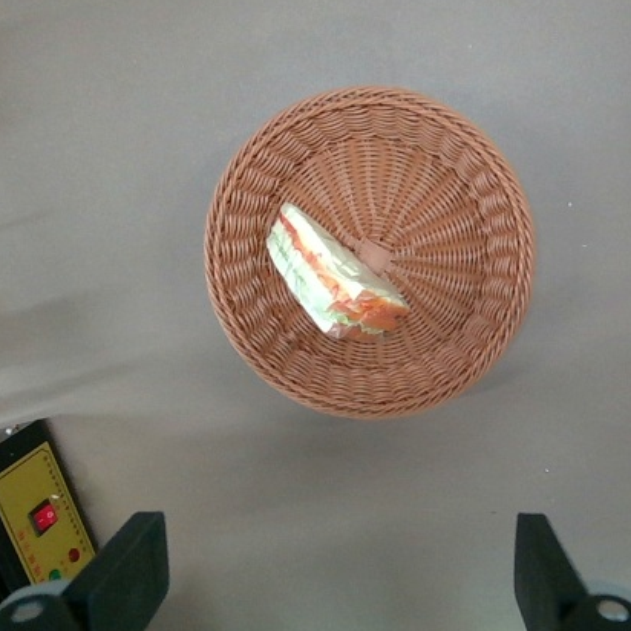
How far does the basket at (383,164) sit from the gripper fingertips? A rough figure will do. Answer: 44 centimetres
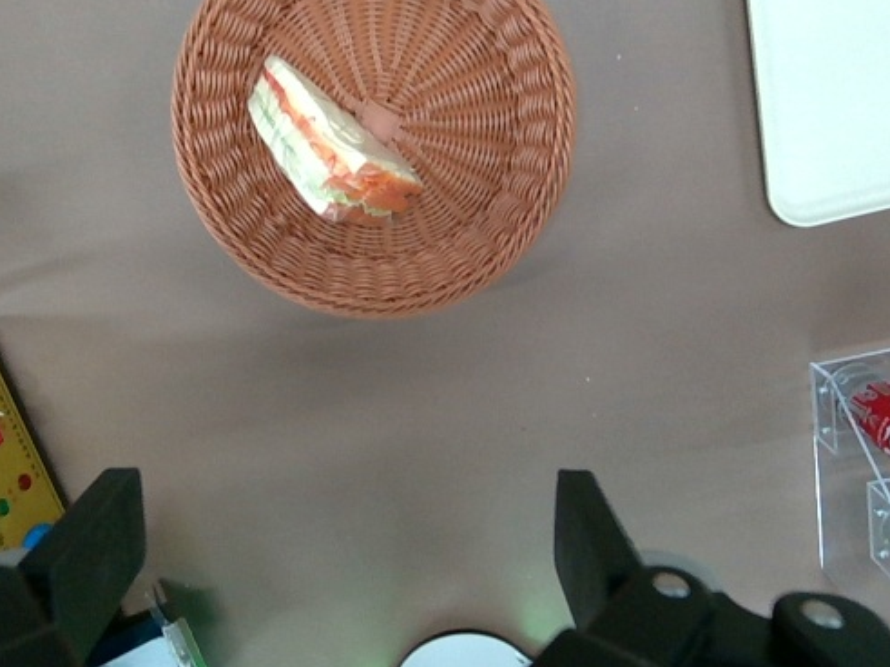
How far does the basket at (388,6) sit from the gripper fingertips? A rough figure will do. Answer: 44 centimetres
